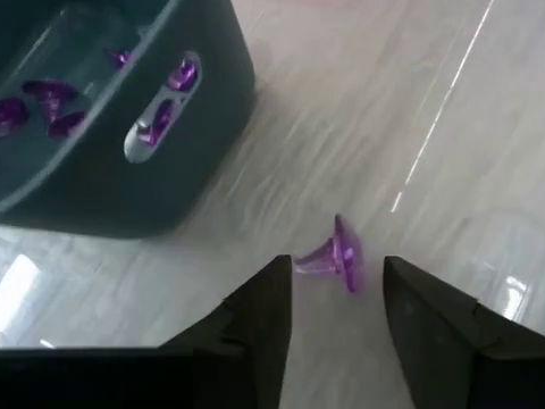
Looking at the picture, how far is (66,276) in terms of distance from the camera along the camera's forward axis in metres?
0.151

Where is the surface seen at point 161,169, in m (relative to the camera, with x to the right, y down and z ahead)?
(-0.033, -0.010, 0.112)

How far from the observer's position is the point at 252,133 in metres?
0.144

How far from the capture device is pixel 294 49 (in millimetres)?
151

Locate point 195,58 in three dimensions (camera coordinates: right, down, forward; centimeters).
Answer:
(-2.1, -4.1, 10.6)

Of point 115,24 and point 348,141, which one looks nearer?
point 348,141

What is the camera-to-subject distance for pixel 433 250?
0.108 meters

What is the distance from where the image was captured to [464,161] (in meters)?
0.113

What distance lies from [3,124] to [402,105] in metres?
0.177

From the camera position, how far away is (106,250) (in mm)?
149

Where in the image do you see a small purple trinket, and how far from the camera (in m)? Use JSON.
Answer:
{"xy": [335, 256], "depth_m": 0.115}

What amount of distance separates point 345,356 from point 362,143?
70 millimetres

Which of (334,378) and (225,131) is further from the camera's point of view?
(225,131)

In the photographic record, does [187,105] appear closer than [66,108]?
Yes

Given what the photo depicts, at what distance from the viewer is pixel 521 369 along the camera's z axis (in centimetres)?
4.6

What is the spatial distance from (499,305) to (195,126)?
0.103m

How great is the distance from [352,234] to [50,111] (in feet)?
0.488

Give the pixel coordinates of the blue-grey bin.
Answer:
[74,125]

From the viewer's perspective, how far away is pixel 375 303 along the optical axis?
0.109 m
